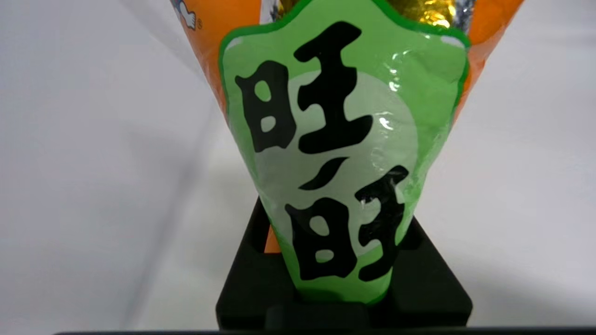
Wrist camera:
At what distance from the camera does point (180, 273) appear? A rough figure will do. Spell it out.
sixteen inches

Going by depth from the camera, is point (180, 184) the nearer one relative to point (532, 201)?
no

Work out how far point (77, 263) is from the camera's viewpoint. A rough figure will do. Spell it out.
thirteen inches

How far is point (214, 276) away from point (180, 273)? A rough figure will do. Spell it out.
two inches

